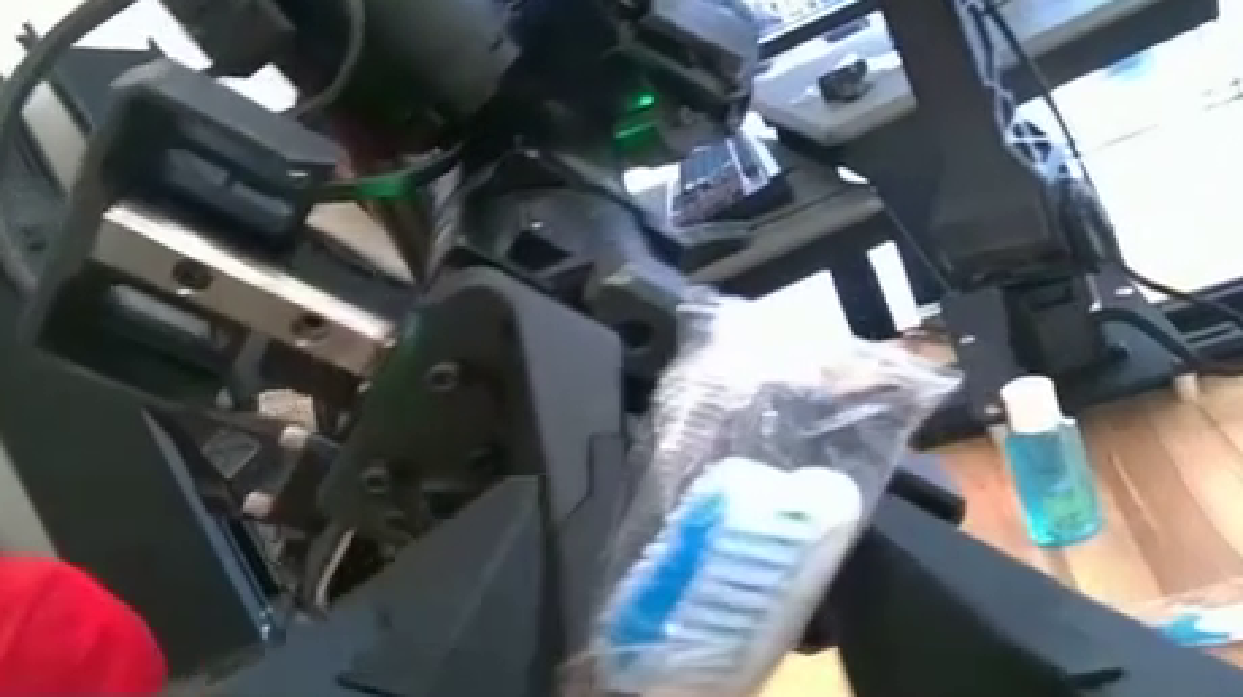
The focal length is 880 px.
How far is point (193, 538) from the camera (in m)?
2.667
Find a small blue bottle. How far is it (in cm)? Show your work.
Position in the image: (1041, 441)
Opposite edges: (1012, 470), (1084, 449)
Apparent span = sqrt((1084 - 1012)^2 + (470 - 449)^2) = 75 px
True span ≈ 3.6 cm
Depth = focal length * true span / apparent span = 880 * 3.6 / 75 = 42.2 cm
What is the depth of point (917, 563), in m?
0.079
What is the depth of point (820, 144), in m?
0.965
